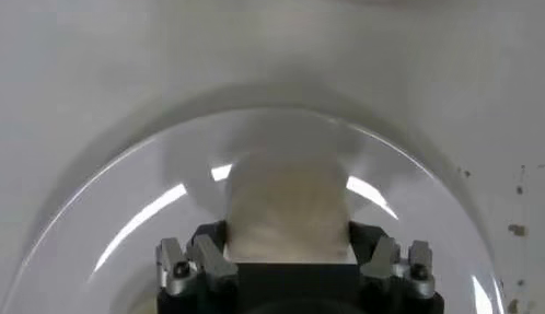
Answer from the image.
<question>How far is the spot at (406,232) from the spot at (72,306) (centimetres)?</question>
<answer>21.8 cm</answer>
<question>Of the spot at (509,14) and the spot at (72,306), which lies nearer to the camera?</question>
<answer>the spot at (72,306)</answer>
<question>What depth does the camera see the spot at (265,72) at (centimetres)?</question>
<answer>24.5 cm</answer>
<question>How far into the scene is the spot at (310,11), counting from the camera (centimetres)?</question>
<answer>24.8 cm</answer>
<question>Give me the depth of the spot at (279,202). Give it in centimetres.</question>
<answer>23.5 cm</answer>
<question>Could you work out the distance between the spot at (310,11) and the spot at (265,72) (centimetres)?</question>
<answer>5.4 cm</answer>
